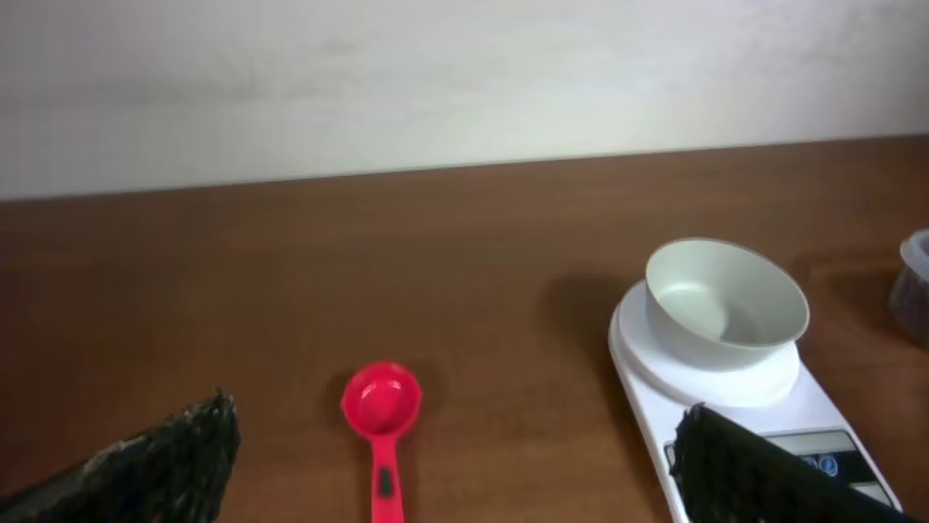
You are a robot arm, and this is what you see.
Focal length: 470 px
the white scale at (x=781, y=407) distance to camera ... 35.9 cm.
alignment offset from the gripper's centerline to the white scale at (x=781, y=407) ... Right 24.4 cm, down 18.6 cm.
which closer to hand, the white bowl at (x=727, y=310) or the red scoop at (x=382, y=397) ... The red scoop.
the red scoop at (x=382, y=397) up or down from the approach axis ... Down.
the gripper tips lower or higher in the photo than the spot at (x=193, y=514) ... Higher.
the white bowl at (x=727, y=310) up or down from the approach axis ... Down.
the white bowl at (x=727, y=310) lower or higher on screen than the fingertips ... Higher.
